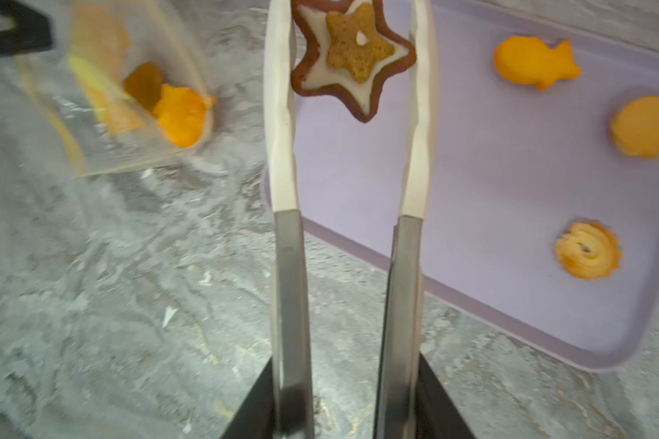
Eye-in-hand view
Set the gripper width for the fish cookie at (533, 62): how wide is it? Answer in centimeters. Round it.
3
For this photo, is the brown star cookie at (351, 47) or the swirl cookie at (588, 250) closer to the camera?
brown star cookie
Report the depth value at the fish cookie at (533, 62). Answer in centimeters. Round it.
23
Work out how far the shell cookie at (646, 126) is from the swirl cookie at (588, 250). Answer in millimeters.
92
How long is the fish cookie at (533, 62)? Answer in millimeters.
64
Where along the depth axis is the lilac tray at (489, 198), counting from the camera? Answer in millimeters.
237
